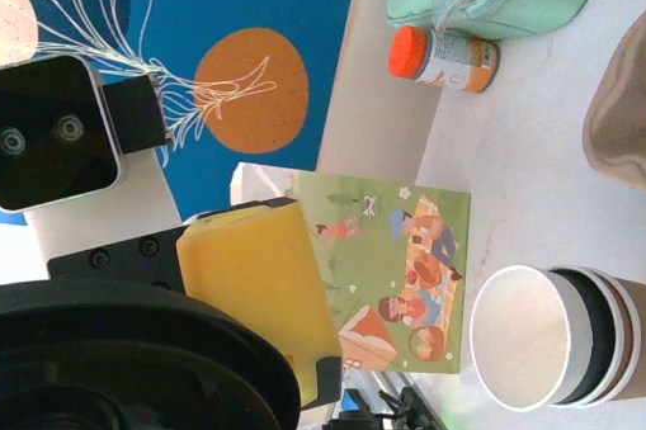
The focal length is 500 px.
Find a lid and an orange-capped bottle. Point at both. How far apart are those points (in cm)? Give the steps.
Lid: pixel (406, 61), depth: about 52.8 cm
Orange-capped bottle: pixel (452, 61), depth: about 52.9 cm
Gap in the image plane: about 4.9 cm
Depth gap = 52.9 - 52.8 = 0.1 cm
Straight-line distance = sqrt(gap in the image plane^2 + depth gap^2) = sqrt(4.9^2 + 0.1^2) = 4.9 cm
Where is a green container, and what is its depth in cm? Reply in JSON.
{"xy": [496, 12], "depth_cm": 44.2}
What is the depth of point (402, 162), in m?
0.73
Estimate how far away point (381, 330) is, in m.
0.55
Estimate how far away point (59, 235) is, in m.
0.17
